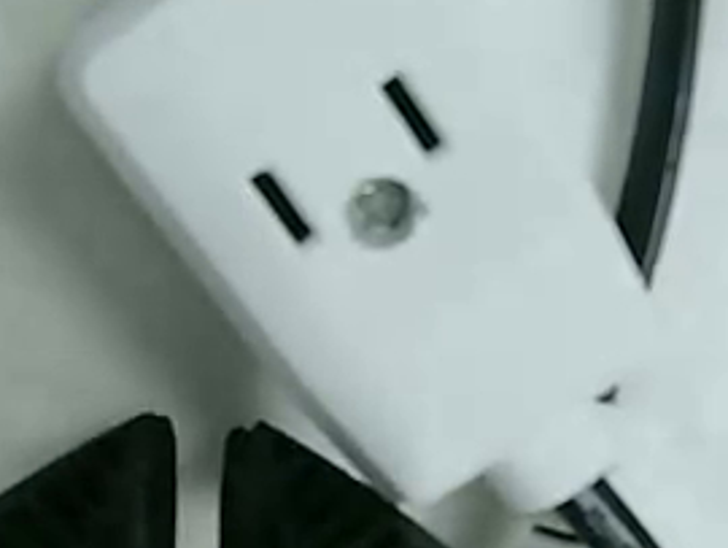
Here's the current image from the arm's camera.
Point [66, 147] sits 12.2 centimetres from the camera.
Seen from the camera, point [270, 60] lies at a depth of 10.5 centimetres.
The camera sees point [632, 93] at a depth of 12.7 centimetres.
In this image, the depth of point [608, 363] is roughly 11.6 centimetres.
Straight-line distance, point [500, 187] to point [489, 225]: 0.3 centimetres.
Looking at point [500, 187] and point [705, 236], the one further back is point [705, 236].
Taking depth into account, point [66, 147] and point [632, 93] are 5.8 centimetres apart.
